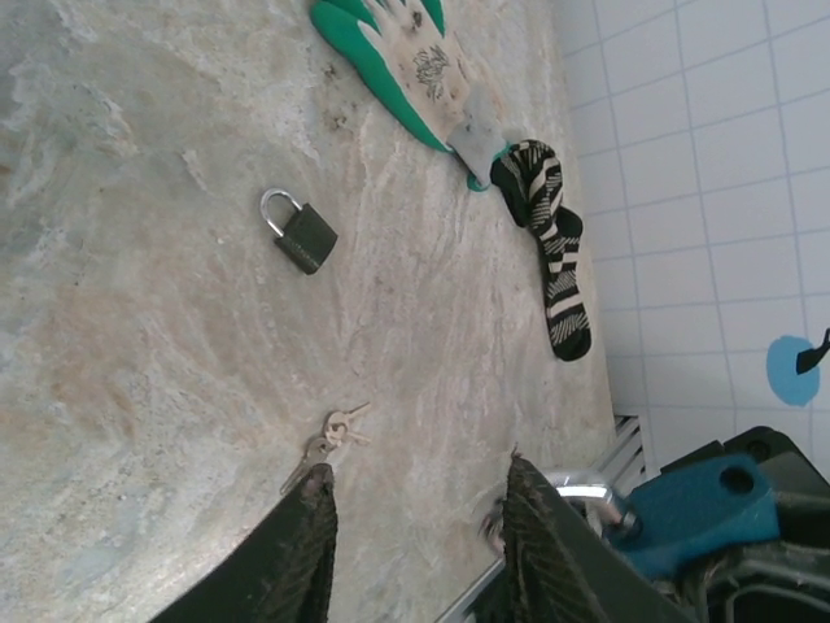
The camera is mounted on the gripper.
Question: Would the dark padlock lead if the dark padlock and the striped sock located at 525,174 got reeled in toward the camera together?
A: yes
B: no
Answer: A

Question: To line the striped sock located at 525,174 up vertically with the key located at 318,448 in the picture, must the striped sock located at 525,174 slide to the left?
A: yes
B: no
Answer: A

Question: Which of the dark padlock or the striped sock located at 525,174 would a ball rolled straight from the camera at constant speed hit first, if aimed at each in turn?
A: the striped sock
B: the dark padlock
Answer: B

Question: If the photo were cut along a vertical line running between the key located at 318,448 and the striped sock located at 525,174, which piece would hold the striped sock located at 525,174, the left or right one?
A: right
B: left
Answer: A

